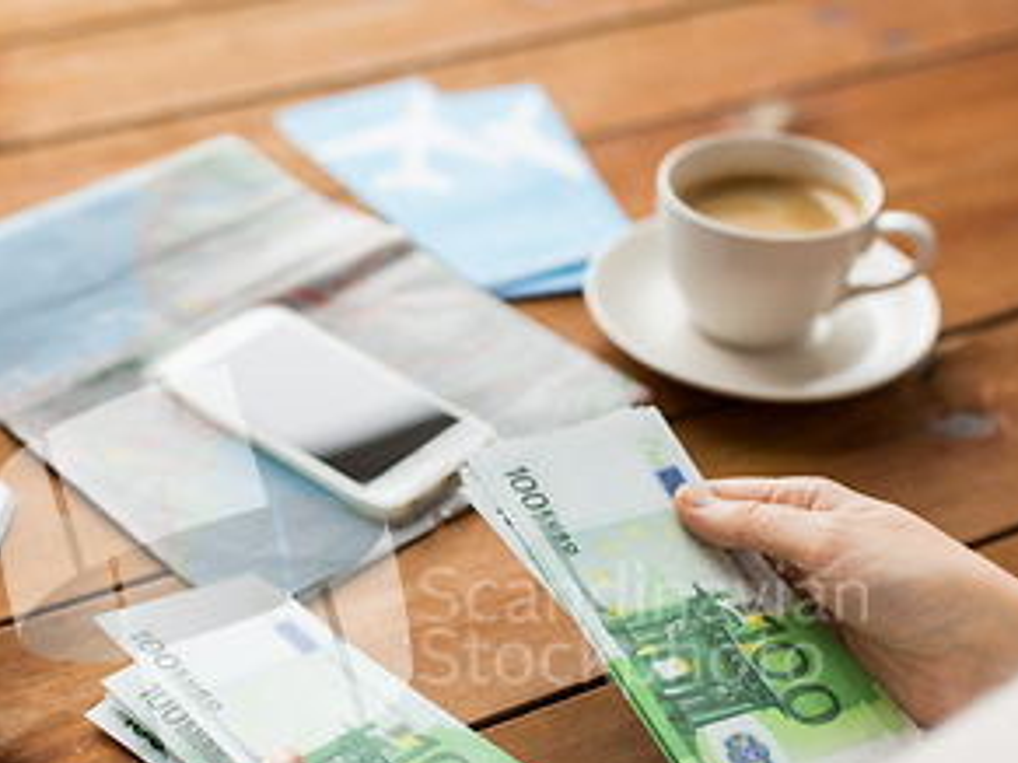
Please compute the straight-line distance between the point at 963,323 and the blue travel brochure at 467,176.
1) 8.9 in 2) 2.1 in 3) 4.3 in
1)
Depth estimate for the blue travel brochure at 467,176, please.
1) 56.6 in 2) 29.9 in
2)
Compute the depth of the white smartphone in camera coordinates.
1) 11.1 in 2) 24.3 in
2)
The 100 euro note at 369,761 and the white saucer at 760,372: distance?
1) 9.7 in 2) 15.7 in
1)
